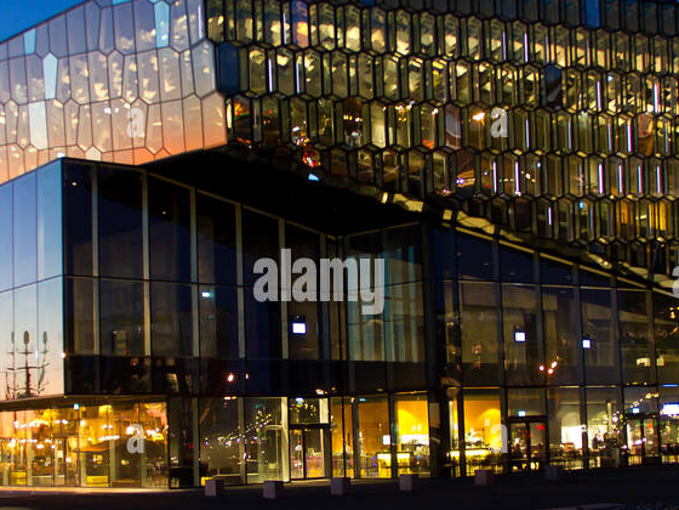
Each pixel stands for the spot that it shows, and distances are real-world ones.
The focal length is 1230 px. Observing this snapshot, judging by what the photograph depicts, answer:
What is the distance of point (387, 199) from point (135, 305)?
8895 mm

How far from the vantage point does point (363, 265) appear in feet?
147

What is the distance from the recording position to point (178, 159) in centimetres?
3805

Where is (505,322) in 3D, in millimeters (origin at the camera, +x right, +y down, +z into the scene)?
(5804, 2373, 43293)

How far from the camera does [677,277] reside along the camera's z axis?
46.1m

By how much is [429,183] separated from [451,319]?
4.94m

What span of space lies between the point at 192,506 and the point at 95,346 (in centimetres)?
867

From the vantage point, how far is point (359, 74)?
3956 centimetres

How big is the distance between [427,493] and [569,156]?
14.8m

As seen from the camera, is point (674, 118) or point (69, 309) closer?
point (69, 309)

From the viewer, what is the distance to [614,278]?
4607 cm

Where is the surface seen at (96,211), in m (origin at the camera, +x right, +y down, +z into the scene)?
(-7.77, -1.36, 39.43)

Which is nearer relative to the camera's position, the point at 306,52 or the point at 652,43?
the point at 306,52

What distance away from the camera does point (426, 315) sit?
42.3 m

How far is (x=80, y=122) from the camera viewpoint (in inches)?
1586

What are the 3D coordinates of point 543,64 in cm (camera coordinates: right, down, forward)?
(705, -652, 4323)

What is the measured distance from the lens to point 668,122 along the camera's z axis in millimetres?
45959

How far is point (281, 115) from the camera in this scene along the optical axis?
3775 cm

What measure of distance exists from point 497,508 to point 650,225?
20.6m

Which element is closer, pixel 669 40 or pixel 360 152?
pixel 360 152

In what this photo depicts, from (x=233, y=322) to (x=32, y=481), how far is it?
9767 millimetres
